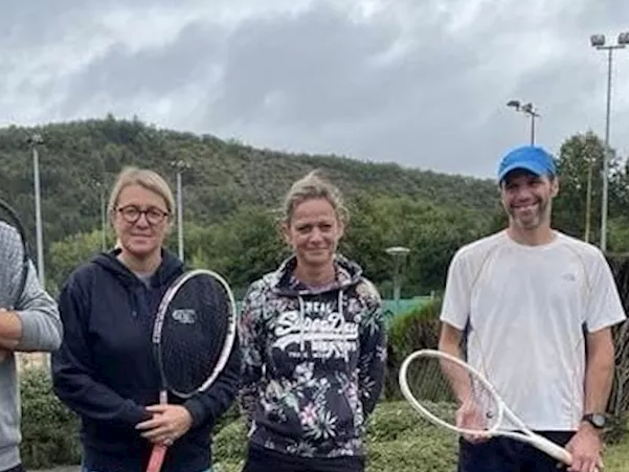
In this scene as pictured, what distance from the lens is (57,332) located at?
4012 millimetres

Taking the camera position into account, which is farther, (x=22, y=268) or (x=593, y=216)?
(x=593, y=216)

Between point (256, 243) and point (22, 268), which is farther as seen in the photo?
point (256, 243)

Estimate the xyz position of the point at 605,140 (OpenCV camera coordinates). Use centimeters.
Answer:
(1116, -370, 4680)

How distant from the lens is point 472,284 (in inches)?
199

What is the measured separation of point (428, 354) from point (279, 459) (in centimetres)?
75

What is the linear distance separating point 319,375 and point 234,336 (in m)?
0.40

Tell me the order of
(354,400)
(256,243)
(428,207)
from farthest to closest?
1. (428,207)
2. (256,243)
3. (354,400)

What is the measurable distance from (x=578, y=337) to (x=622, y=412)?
928cm

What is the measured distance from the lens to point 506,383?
16.2 feet

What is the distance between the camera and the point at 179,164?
2929 inches

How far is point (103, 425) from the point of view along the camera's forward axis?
4366mm

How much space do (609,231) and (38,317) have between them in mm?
68658

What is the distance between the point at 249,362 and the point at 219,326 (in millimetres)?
379

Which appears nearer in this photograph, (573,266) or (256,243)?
(573,266)

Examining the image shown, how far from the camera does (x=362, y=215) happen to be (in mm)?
65971

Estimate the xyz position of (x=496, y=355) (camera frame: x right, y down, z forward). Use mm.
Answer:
(742, 488, 4963)

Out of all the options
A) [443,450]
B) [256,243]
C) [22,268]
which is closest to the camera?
[22,268]

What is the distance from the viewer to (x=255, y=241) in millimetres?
68079

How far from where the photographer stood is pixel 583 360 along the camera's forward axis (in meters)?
5.00

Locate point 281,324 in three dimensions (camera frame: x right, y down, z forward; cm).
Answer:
(-14, 37, 488)

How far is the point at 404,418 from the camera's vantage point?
40.2ft

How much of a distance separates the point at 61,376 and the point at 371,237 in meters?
59.1
